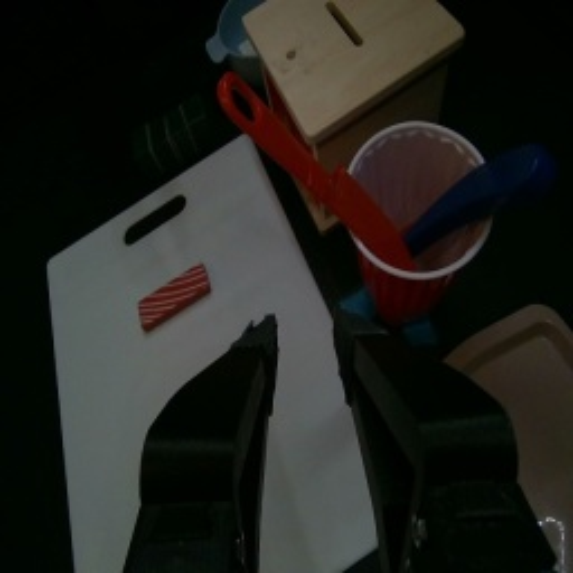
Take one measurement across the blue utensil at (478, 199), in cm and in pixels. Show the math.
Real size ≈ 2.6 cm
Edges: (467, 175), (486, 215)
Size in the image = √((486 - 467)² + (215 - 175)²) = 44 px
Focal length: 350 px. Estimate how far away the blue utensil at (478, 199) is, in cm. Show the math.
Distance from the camera = focal length × real size / size in the image = 350 × 2.6 / 44 = 20.7 cm
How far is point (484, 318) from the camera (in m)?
0.313
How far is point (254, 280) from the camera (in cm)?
37.1
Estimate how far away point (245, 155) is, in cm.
43.5
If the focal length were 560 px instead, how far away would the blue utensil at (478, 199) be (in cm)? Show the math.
Distance from the camera = focal length × real size / size in the image = 560 × 2.6 / 44 = 33.1 cm
